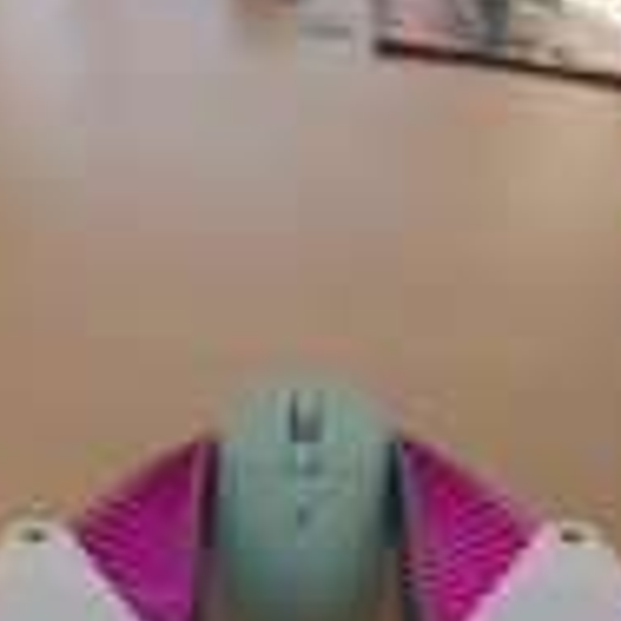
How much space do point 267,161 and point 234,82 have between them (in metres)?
0.098

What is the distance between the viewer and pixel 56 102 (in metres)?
0.357

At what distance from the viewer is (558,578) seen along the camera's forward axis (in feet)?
0.293

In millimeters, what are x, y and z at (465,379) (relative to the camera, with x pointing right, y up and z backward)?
(64, -30, -235)

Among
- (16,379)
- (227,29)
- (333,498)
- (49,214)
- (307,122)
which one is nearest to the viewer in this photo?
(333,498)

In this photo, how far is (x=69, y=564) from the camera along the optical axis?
9.1 cm

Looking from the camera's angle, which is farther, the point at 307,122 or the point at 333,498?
the point at 307,122

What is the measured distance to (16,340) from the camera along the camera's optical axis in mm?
235

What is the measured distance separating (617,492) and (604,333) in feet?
0.270

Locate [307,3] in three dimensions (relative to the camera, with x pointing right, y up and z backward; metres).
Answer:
(-0.002, 0.280, -0.478)

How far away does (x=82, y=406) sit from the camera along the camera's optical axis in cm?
21.8

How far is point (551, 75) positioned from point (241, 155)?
0.273m

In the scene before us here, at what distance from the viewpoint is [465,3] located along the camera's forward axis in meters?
0.484

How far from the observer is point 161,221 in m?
0.287

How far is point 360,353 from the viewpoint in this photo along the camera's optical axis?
0.242m

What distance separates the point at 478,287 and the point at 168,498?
0.627 feet

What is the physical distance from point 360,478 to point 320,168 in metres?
0.218

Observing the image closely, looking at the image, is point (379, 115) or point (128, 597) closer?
point (128, 597)

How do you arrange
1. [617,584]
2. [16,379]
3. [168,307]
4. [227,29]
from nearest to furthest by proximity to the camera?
[617,584], [16,379], [168,307], [227,29]

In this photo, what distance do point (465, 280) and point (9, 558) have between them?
0.756 ft

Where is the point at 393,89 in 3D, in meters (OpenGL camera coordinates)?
(0.059, 0.153, -0.381)

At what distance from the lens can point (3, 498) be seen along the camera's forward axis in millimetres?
189
